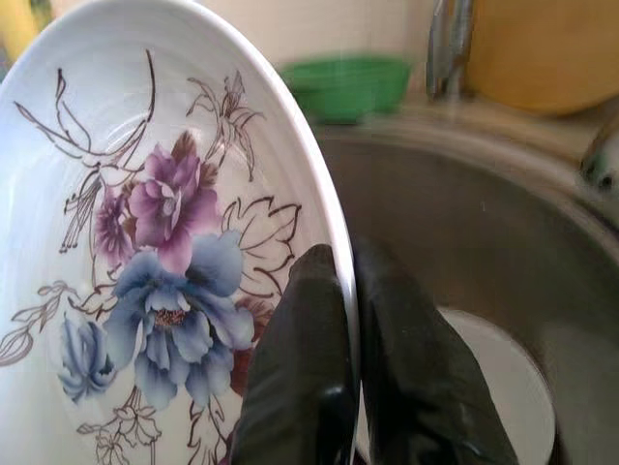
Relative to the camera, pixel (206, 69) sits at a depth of twelve centimetres.
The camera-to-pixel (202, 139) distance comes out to thirteen centimetres.
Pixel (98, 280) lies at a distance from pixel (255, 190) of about eight centimetres.
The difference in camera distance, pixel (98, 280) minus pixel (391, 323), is nine centimetres.
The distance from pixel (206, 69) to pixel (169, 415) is eleven centimetres.
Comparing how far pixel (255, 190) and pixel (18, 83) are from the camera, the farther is pixel (18, 83).
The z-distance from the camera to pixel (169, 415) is thirteen centimetres.
